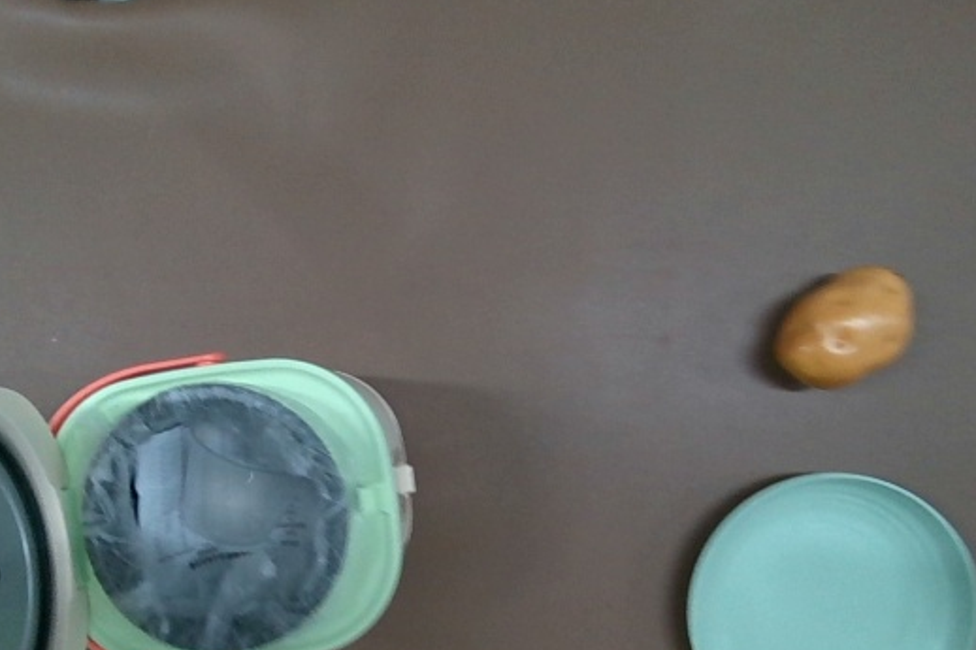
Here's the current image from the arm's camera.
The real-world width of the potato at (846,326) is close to 6.5 centimetres.
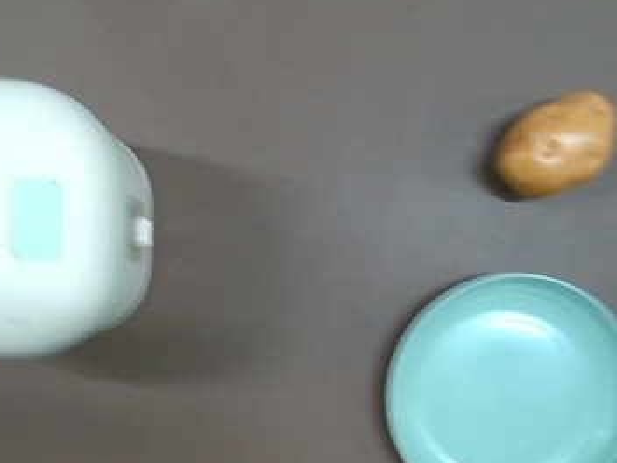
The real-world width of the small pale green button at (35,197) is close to 2.7 centimetres.
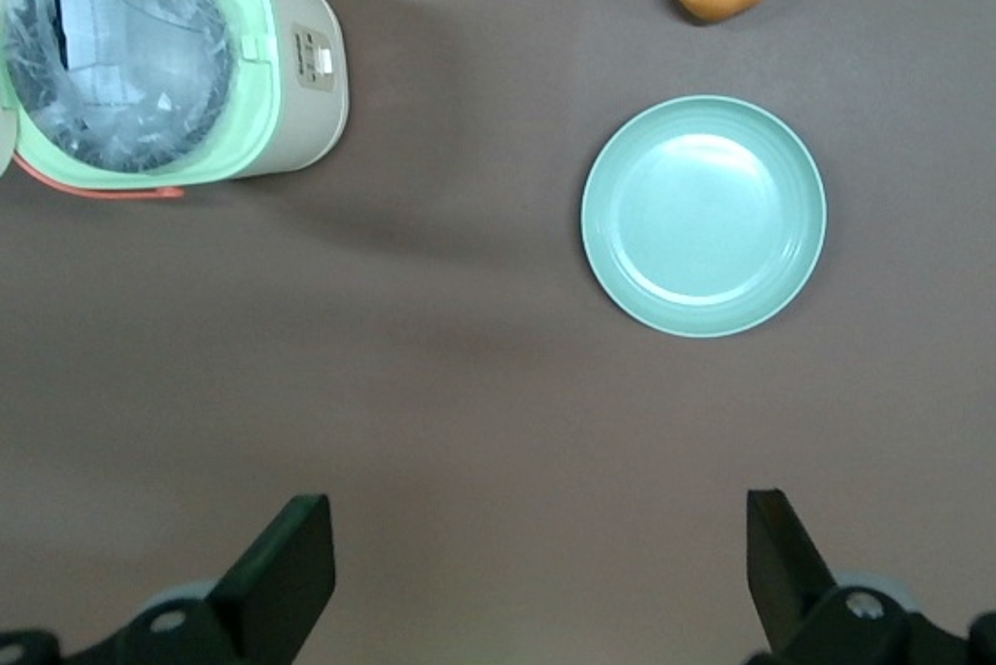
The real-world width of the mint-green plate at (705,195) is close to 19.8 centimetres.
